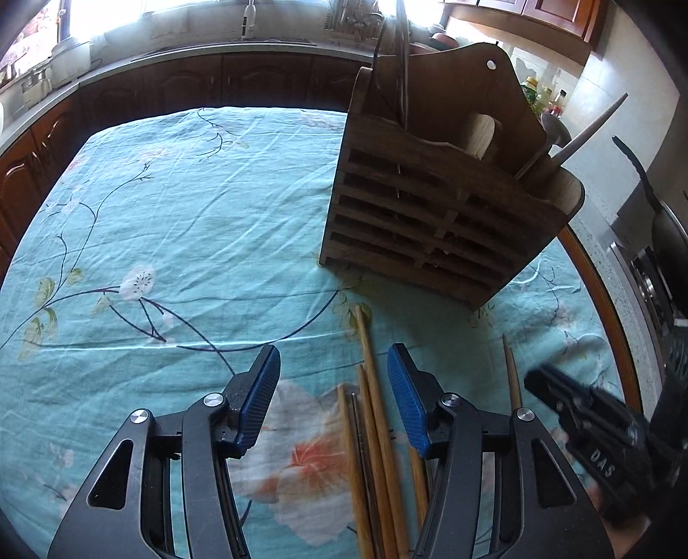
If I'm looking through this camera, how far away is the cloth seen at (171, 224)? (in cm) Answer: Approximately 19.1 cm.
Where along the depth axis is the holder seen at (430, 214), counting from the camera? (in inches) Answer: Approximately 5.6 in.
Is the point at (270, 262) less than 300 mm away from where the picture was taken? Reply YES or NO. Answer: YES.
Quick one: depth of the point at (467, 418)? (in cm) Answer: Approximately 6.4 cm.
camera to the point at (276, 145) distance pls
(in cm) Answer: Approximately 28.3 cm.
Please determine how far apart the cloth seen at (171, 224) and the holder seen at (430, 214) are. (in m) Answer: Approximately 0.198 m.
